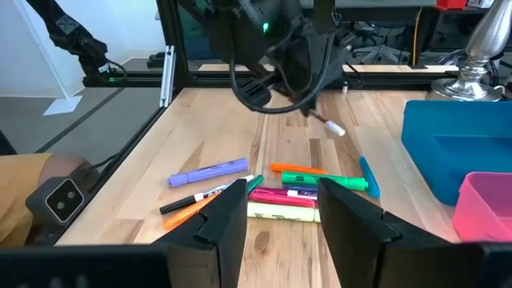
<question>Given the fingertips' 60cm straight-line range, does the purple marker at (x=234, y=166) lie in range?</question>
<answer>Yes</answer>
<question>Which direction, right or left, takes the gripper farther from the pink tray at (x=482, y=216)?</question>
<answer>left</answer>
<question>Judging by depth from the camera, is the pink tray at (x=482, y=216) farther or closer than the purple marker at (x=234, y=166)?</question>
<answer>closer</answer>
